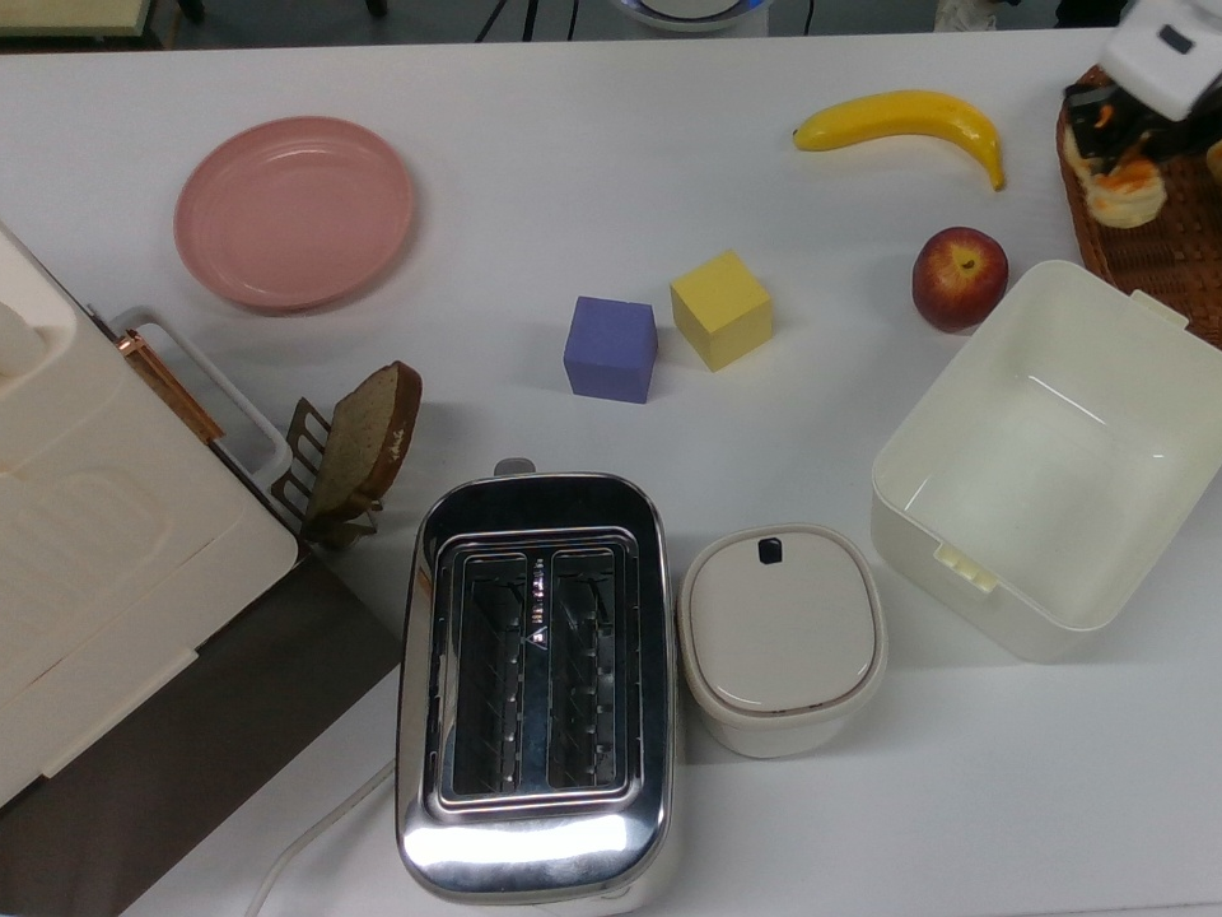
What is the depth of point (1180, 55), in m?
0.671
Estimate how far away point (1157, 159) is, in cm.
85.0
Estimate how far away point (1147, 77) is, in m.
0.674
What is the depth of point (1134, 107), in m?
0.789
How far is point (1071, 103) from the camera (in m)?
0.797
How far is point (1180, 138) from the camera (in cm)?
81.6
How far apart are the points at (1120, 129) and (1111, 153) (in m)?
0.021
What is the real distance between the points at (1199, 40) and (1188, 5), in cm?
2.2
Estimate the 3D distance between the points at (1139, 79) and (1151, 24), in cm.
3.2
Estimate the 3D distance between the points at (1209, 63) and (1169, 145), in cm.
15.9
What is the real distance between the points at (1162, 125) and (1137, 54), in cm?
14.8
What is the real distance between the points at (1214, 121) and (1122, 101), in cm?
8.6
